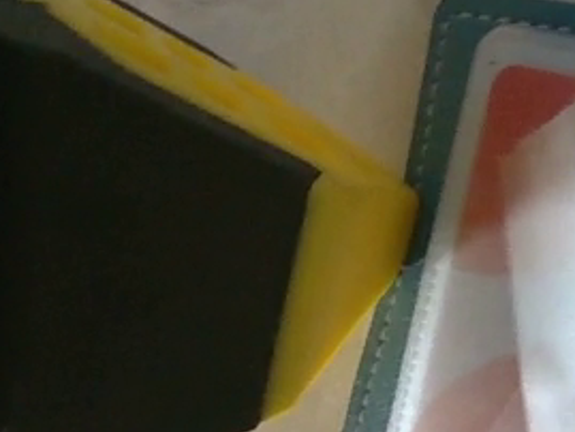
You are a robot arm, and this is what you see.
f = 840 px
How much is the distance from the surface at 298,101 to the surface at 471,206 (cm)? Use a full sentence.
=> A straight line from the surface at 298,101 to the surface at 471,206 would be 4.0 centimetres long.
How much is the distance from the surface at 9,424 to the surface at 430,236 (cm)? Use a full sentence.
=> A straight line from the surface at 9,424 to the surface at 430,236 would be 6.6 centimetres long.
How much is the distance from the surface at 13,31 to the surface at 227,390 (cm)? Use a full sentence.
=> A straight line from the surface at 13,31 to the surface at 227,390 would be 4.8 centimetres long.
i need the depth for the surface at 471,206
Measure in cm. Use a full sentence.
=> From the look of it, the surface at 471,206 is 12.1 centimetres from the camera.
Compute the depth of the surface at 430,236 in camera coordinates. Measure in cm. Use a full sentence.
=> The range from the camera to the surface at 430,236 is 12.7 centimetres.
how far away is the surface at 13,31 from the camera in this shot
Measure in cm. Use a full sentence.
=> The surface at 13,31 lies at roughly 8.4 centimetres from the camera.
Check whether the surface at 298,101 lies at a greater depth than the surface at 449,73.
=> yes
The surface at 227,390 is how far from the camera (cm)? Use a full sentence.
=> The distance from the camera to the surface at 227,390 is 10.4 centimetres.
